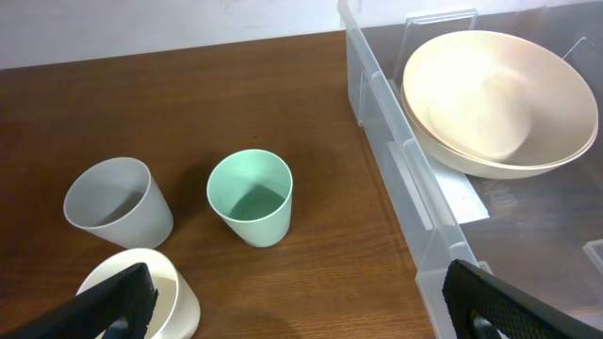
Prompt: Does reaching the cup at (x=116, y=207) mean moving the hand left or right? Reply in plain English.
Response: Left!

Prompt: After a 400 millimetres push forward along its pointing axis, is the end effector still shy of the container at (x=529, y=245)? (Y/N)
Response: N

Prompt: what sideways move puts the gripper in line with the container? Reply in plain English.
Response: Estimate: 230 millimetres to the right.

Prompt: How far should I advance the hand so its fingertips are level with the cup at (x=116, y=207)? Reply in plain English.
Response: 205 millimetres.

